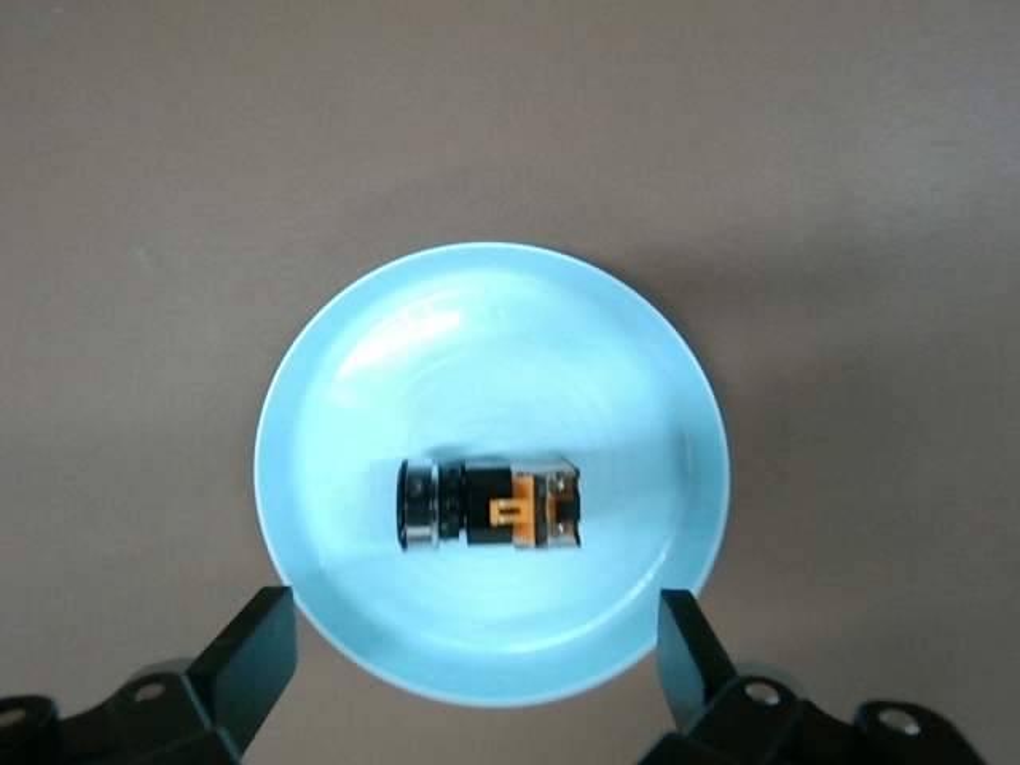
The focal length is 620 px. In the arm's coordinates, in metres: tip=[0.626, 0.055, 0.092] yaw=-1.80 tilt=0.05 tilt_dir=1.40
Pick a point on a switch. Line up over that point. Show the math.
Switch: at (488, 504)
Spot straight below the gripper: (495, 546)
Offset right in the image: about -0.002 m
Offset up in the image: about 0.016 m
Image right, in the arm's axes = (cos(yaw), sin(yaw)) = (cos(-1.80), sin(-1.80)) = (-0.227, -0.974)
Image up, in the arm's axes = (-sin(yaw), cos(yaw)) = (0.974, -0.227)
Move = offset right * image right + offset up * image up = -0.002 * (-0.227, -0.974) + 0.016 * (0.974, -0.227) = (0.016, -0.002) m
New position = tip + move = (0.626, 0.055) + (0.016, -0.002) = (0.642, 0.053) m
Length of the move = sqrt(0.016^2 + (-0.002)^2) = 0.016 m
Lined up before moving (within 0.02 m)? 0.016 < 0.02, so yes
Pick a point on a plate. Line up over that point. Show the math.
Plate: at (477, 319)
Spot straight below the gripper: (495, 546)
Offset right in the image: about -0.008 m
Offset up in the image: about 0.082 m
Image right, in the arm's axes = (cos(yaw), sin(yaw)) = (cos(-1.80), sin(-1.80)) = (-0.227, -0.974)
Image up, in the arm's axes = (-sin(yaw), cos(yaw)) = (0.974, -0.227)
Move = offset right * image right + offset up * image up = -0.008 * (-0.227, -0.974) + 0.082 * (0.974, -0.227) = (0.082, -0.011) m
New position = tip + move = (0.626, 0.055) + (0.082, -0.011) = (0.708, 0.044) m
Length of the move = sqrt(0.082^2 + (-0.011)^2) = 0.083 m
Lined up before moving (within 0.02 m)? 0.083 >= 0.02, so no
